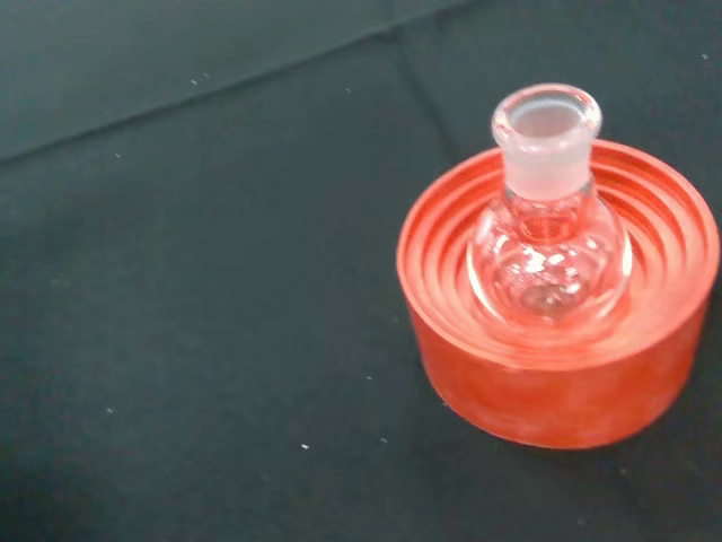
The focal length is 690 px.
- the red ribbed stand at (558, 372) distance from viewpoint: 18.6cm
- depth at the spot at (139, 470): 24.9cm
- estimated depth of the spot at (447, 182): 23.8cm
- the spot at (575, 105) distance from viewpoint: 17.8cm
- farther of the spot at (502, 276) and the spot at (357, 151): the spot at (357, 151)
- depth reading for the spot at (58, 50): 47.3cm
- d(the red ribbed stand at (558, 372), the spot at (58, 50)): 42.7cm
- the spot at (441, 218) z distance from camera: 23.6cm
